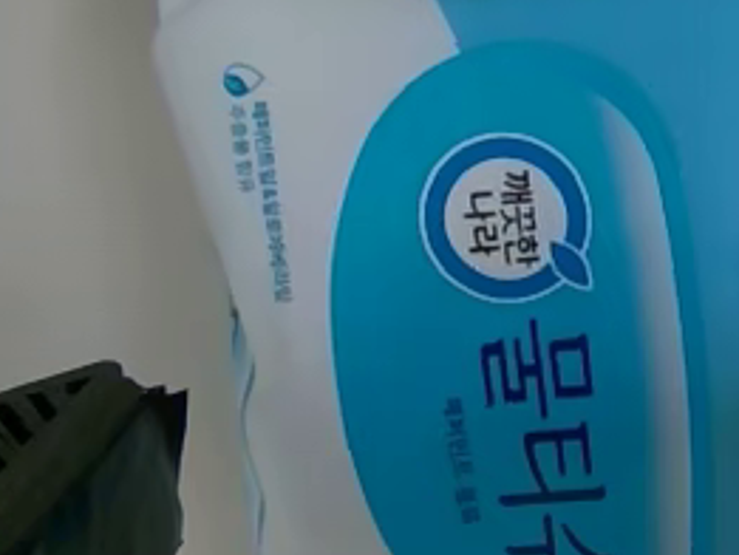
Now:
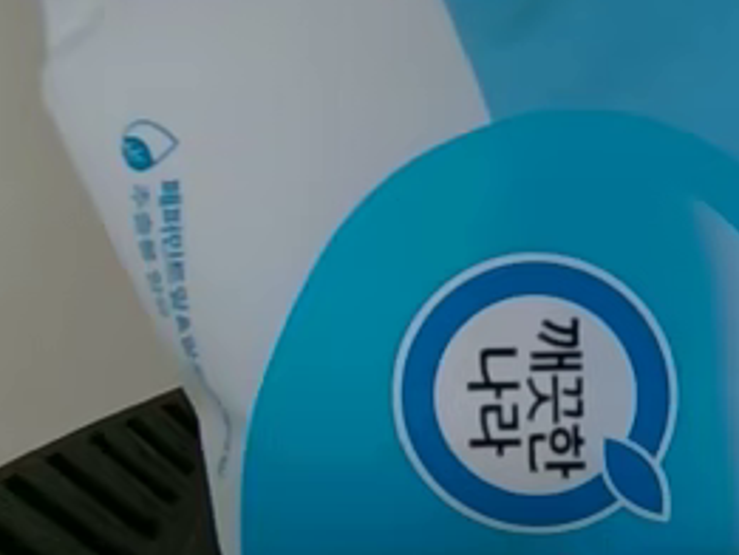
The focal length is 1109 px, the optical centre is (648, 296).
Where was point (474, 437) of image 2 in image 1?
moved
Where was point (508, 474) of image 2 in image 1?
moved
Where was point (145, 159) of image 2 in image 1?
moved
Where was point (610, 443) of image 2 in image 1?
moved
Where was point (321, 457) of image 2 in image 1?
moved
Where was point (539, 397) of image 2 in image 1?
moved
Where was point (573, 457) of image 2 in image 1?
moved
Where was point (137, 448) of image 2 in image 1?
on the gripper
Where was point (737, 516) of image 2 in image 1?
moved
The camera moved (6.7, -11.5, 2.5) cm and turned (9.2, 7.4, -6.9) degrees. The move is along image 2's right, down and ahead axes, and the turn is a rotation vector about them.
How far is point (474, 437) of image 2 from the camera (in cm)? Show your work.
Same point in image 1: it moved, so can't triangulate
Estimated depth: about 8.2 cm
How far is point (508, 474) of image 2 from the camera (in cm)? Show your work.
Same point in image 1: it moved, so can't triangulate
Estimated depth: about 8.2 cm
